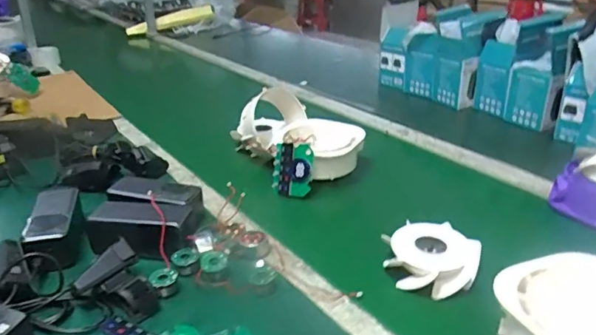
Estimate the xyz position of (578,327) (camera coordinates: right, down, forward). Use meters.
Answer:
(0.229, 0.130, 0.411)

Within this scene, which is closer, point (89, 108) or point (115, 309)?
point (115, 309)

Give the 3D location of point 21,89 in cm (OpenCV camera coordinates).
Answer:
(-66.0, -18.6, 118.5)

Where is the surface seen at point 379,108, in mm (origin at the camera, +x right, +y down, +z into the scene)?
(216, -155, 1319)

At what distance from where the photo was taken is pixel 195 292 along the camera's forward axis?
57.3 centimetres

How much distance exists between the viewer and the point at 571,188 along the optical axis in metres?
0.727

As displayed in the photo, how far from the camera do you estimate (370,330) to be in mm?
524

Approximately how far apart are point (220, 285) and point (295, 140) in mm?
314

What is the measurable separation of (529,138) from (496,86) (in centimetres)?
12.8

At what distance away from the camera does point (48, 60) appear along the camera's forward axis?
161.0 cm

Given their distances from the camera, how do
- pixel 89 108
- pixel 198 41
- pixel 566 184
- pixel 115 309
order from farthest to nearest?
pixel 198 41 → pixel 89 108 → pixel 566 184 → pixel 115 309

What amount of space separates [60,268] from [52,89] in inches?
33.26

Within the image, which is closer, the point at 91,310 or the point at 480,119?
the point at 91,310

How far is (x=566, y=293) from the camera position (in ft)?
1.460

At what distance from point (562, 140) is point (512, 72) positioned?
168mm

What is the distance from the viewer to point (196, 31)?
2.070 metres

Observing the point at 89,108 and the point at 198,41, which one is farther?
the point at 198,41

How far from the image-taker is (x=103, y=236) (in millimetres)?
628

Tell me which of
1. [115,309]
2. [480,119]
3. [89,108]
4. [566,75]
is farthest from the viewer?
[89,108]

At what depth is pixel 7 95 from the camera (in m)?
1.173

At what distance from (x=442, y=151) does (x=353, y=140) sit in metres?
0.216

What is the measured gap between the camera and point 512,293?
44.1 centimetres

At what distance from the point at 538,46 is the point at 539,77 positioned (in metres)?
0.081
